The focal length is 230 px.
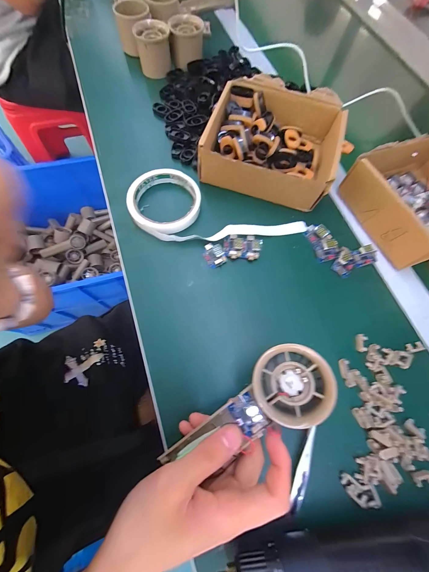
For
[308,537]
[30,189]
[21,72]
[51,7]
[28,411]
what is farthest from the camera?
[30,189]

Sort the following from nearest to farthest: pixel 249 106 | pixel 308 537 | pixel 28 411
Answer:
pixel 308 537
pixel 249 106
pixel 28 411

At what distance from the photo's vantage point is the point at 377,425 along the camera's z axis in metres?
0.23

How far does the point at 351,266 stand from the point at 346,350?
10.5 centimetres

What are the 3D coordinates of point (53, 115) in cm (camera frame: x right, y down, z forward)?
(-50.9, -54.1, 73.1)

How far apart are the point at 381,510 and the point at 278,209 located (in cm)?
32.6

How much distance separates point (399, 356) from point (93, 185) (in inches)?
40.89

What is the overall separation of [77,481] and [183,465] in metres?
0.23

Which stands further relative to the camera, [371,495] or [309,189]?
[309,189]

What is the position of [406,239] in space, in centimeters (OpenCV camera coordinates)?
(22.1, -5.3, 26.4)

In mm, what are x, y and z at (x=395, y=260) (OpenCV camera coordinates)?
(222, -32, 281)

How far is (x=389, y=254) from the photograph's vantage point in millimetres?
287

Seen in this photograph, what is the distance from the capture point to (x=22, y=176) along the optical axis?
804 mm

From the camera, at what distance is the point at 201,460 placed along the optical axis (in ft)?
0.55

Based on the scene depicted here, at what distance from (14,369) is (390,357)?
50.5cm

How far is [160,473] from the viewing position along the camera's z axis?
16.3 cm

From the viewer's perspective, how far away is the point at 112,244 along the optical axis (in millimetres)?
970

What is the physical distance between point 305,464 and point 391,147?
0.38 metres

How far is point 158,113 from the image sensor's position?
14.36 inches

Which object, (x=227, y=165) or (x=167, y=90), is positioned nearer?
(x=227, y=165)

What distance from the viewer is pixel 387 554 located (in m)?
0.17

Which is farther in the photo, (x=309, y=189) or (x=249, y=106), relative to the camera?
(x=249, y=106)

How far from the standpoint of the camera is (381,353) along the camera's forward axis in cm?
25.2
